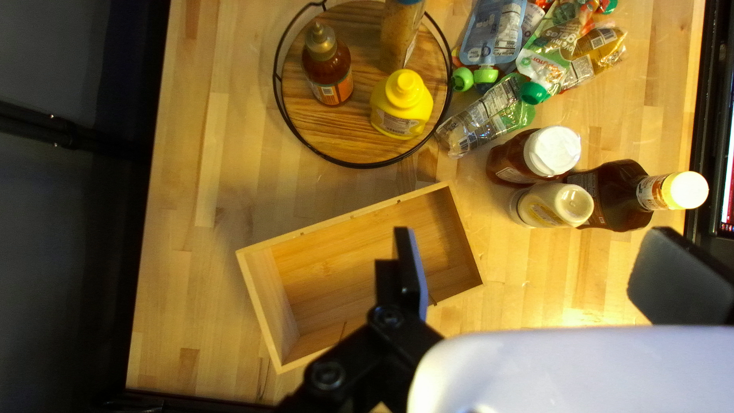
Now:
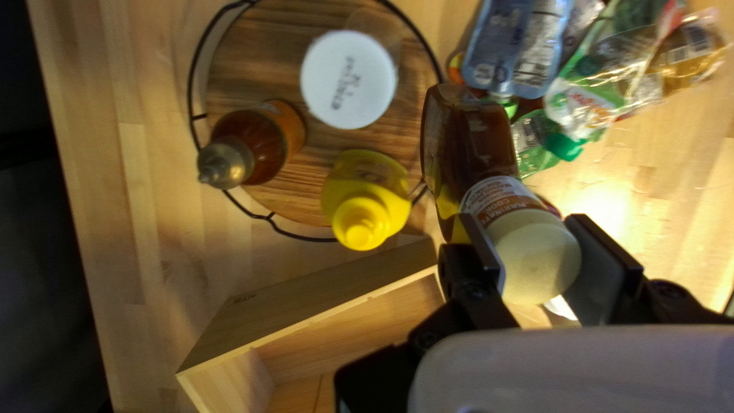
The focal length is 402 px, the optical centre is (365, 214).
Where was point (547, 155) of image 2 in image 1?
[523, 107]
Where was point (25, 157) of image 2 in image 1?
[104, 151]
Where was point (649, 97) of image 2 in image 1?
[585, 75]
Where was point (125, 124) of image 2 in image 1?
[215, 93]
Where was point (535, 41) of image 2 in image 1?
[505, 27]
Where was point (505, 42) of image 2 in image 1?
[487, 33]
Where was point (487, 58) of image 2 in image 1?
[476, 44]
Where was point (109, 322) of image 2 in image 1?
[152, 271]
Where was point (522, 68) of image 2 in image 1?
[499, 44]
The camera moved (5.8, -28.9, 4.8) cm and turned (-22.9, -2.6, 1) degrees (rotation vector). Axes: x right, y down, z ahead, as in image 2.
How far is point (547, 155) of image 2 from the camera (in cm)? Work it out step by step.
Same point in image 1: (523, 107)
Lens distortion: small
With the camera's turn undone = (523, 107) rotated by (22.9, 2.6, -1) degrees = (580, -107)
Shift in y = -107 - 155 = -262 px
Pixels from centre = -107 - 214 = -321 px
Depth = (focal length * move down - pixels from centre * move ahead) / shift = (402 * (-28.9) - (-321) * 4.8) / (-262) = (-11617.8 - (-1540.8)) / (-262) = -10077 / (-262) = 38.5 cm
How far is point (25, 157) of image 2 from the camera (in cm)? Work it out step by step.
Same point in image 1: (104, 151)
Lens distortion: small
With the camera's turn undone = (104, 151) rotated by (22.9, 2.6, -1) degrees = (89, -25)
Shift in y = -25 - 157 = -182 px
Pixels from centre = -25 - 214 = -239 px
Depth = (focal length * move down - pixels from centre * move ahead) / shift = (402 * (-28.9) - (-239) * 4.8) / (-182) = (-11617.8 - (-1147.2)) / (-182) = -10470.6 / (-182) = 57.5 cm
